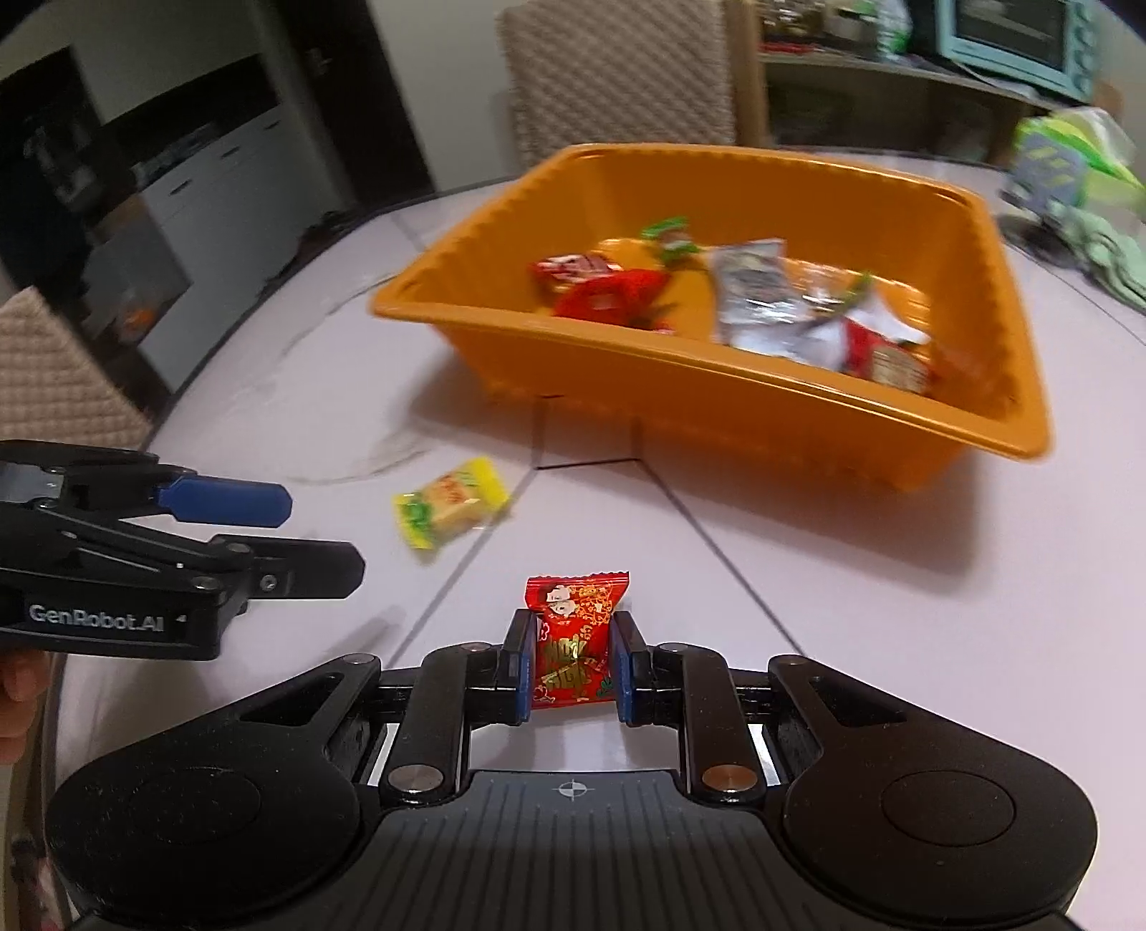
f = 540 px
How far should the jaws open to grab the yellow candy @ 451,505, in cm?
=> Roughly 2.6 centimetres
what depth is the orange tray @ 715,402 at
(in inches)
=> Roughly 7.6 inches
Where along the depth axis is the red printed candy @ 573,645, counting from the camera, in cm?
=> Roughly 13.9 centimetres
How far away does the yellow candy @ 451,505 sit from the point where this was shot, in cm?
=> Roughly 21.3 centimetres
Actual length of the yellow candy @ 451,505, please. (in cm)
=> Roughly 4.8 centimetres
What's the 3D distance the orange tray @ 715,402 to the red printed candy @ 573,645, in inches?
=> Roughly 4.2 inches
